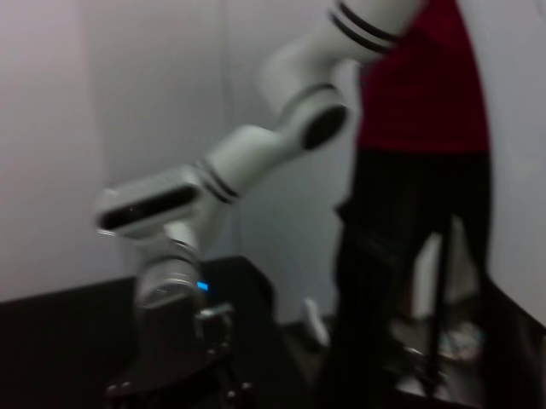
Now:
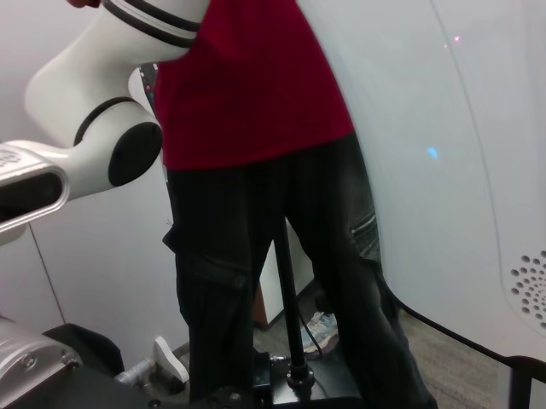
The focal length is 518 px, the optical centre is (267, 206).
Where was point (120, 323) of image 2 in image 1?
[281, 273]
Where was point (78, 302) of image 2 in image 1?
[253, 244]
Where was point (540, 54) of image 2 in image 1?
out of view
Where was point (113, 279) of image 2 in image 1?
[284, 233]
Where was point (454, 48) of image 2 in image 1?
out of view
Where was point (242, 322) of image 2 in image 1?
[385, 299]
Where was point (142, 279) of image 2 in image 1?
[309, 240]
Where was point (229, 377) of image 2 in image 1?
[361, 345]
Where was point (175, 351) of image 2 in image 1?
[321, 313]
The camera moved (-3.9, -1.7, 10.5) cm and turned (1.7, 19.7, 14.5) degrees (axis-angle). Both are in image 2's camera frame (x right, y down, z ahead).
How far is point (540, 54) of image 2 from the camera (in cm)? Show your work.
Match in image 1: out of view, so can't triangulate
Depth ≈ 20.1 cm
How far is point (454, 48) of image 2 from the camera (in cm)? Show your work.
Match in image 1: out of view, so can't triangulate
Depth ≈ 22.8 cm
